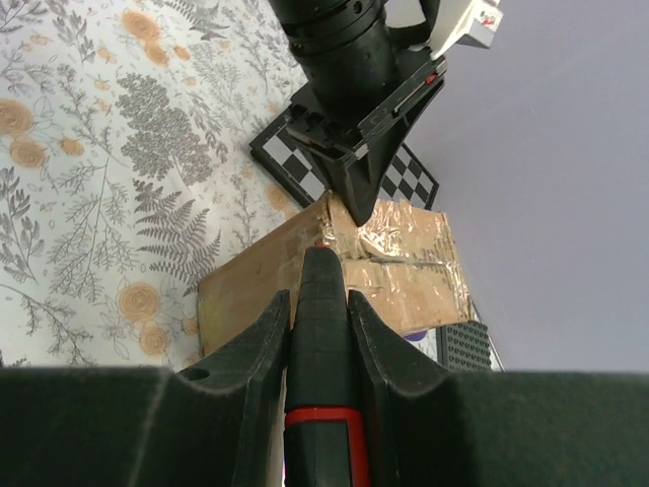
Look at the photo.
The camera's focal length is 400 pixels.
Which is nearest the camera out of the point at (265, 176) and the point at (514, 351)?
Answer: the point at (265, 176)
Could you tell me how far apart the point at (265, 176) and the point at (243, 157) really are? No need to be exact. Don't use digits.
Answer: four centimetres
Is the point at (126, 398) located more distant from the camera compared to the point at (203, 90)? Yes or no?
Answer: no
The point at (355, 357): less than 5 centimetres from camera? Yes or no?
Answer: no
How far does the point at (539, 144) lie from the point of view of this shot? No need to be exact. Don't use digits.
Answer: sixty-eight centimetres
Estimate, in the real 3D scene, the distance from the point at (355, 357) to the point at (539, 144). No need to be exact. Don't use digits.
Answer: seventy-one centimetres
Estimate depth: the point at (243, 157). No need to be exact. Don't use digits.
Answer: fifty-four centimetres
